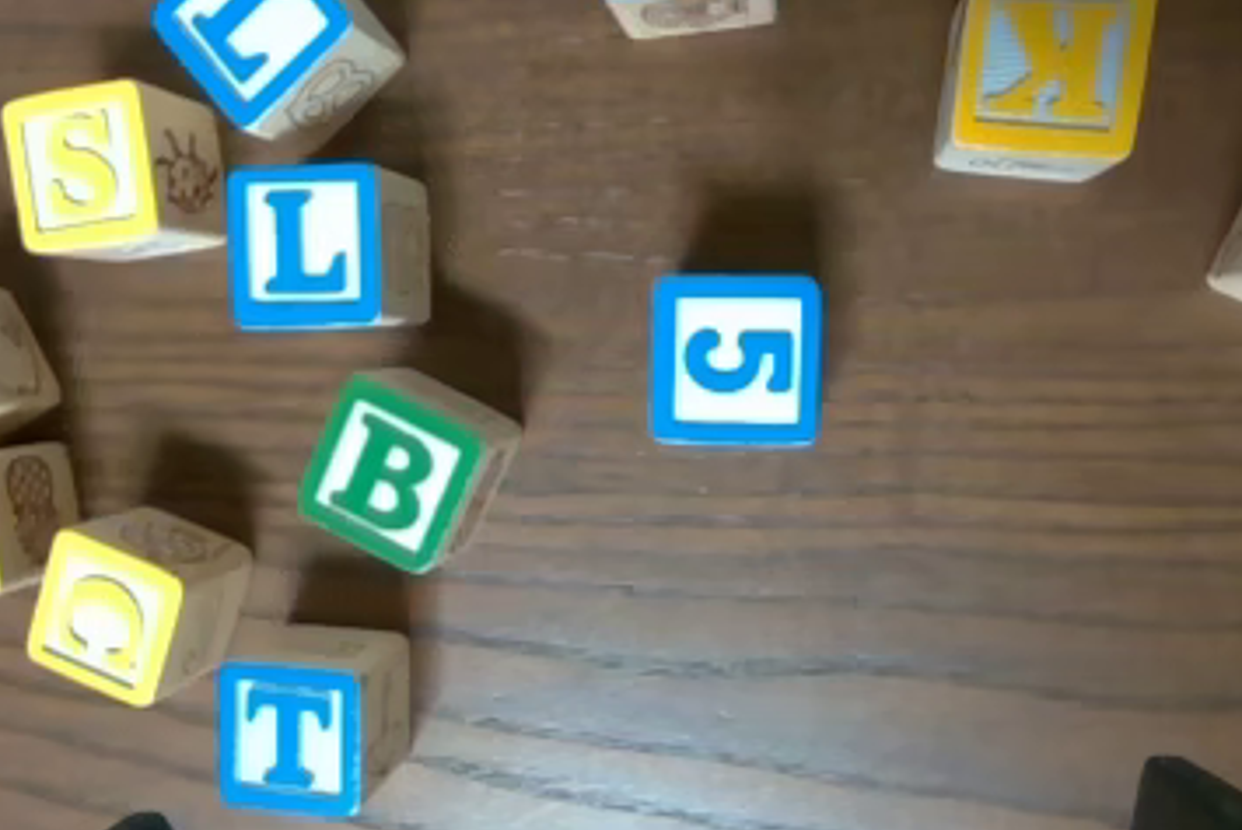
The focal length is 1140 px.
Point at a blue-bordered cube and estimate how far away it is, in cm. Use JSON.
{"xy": [739, 327], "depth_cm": 20.2}
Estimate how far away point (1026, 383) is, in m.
0.23
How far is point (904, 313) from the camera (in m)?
0.23
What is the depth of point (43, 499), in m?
0.25
